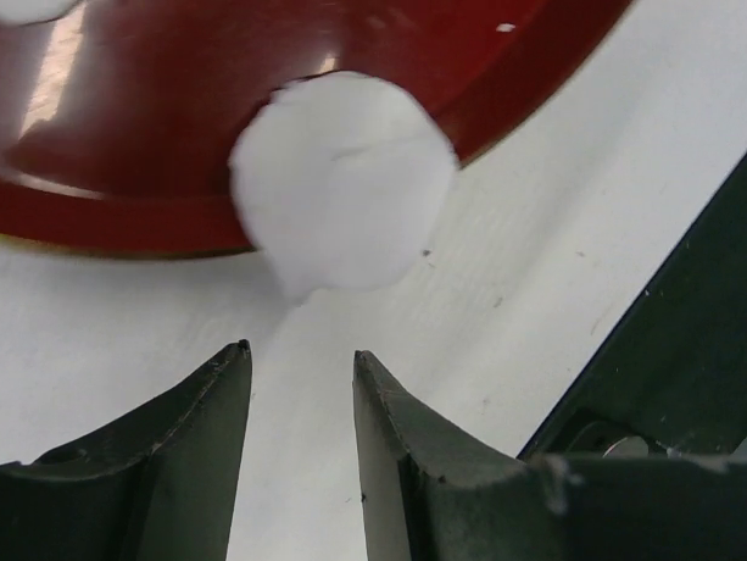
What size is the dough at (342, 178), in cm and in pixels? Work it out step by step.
Physical size ≈ 5.9 cm
Edge pixels: (284, 87), (403, 274)
Size in pixels = √((403 − 284)² + (274 − 87)²) = 222 px
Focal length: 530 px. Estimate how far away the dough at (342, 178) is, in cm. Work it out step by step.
Distance = focal length × physical size / size in pixels = 530 × 5.9 / 222 = 14.1 cm
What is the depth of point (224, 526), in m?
0.117
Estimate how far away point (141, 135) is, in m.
0.148
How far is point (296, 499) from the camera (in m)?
0.224
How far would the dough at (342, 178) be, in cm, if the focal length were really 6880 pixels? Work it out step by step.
Distance = focal length × physical size / size in pixels = 6880 × 5.9 / 222 = 182.8 cm
